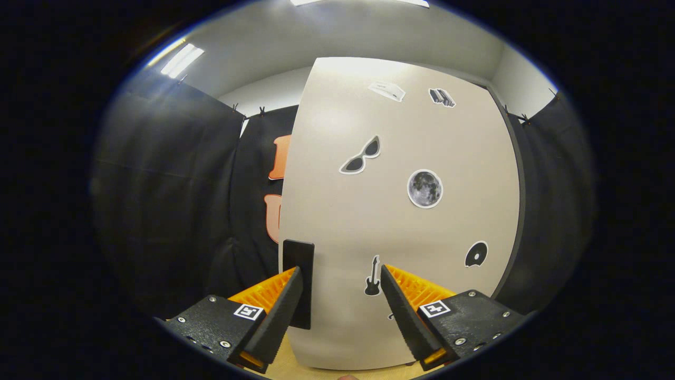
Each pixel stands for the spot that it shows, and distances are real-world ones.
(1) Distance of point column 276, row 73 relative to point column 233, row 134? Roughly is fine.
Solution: roughly 67 in
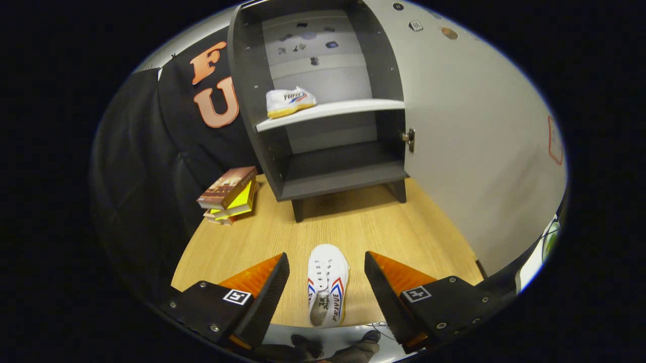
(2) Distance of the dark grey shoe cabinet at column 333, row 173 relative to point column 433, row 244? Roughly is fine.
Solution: roughly 14 in
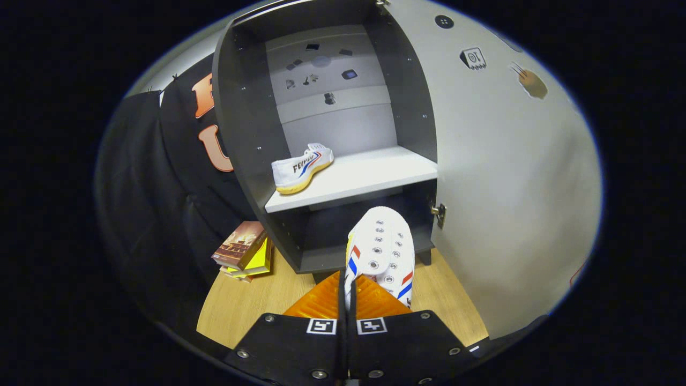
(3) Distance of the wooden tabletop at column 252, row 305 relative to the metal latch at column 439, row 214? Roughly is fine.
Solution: roughly 23 in
